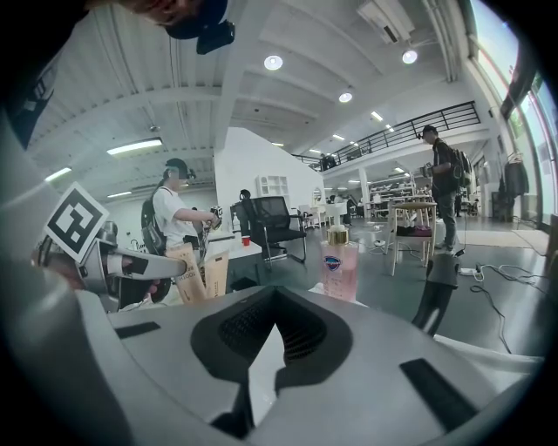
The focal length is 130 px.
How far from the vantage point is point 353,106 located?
4228 mm

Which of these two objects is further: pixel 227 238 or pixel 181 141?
pixel 181 141

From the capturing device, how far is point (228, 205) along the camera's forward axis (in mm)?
2899

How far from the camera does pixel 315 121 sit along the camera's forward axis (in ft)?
18.985

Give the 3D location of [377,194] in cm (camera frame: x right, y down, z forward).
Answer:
(356.8, -91.3, 401.8)

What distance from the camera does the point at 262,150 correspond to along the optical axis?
375.7 centimetres

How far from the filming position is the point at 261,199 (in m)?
1.911

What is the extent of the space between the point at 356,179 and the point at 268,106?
514.0cm

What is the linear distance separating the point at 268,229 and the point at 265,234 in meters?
0.416

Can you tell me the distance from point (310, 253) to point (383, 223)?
3054mm

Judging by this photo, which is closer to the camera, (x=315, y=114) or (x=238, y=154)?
(x=238, y=154)

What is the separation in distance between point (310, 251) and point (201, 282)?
2125 mm

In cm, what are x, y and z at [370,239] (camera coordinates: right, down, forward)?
(173.0, 36.9, 215.1)

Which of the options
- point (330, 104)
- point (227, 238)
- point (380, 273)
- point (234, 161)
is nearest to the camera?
point (380, 273)

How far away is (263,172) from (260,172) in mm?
109

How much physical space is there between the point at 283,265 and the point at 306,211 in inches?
114.26

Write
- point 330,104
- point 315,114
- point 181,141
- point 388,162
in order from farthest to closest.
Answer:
point 315,114, point 330,104, point 388,162, point 181,141

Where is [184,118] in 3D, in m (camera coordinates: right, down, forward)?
(-1.614, -1.765, 1.642)

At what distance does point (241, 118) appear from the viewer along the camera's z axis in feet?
16.240

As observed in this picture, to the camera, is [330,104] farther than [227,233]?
Yes

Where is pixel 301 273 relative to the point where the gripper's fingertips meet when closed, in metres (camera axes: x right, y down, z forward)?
(0.274, 0.559, 1.345)

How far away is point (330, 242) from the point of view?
0.225m

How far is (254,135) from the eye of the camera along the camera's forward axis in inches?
143.65

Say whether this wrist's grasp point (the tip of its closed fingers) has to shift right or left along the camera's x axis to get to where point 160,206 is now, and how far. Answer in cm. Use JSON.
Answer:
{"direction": "left", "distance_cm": 84.4}

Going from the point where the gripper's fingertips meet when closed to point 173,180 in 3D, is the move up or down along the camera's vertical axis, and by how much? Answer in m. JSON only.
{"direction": "up", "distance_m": 0.376}

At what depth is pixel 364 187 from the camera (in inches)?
181.91

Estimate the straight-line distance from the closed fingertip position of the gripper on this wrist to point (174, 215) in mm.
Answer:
995
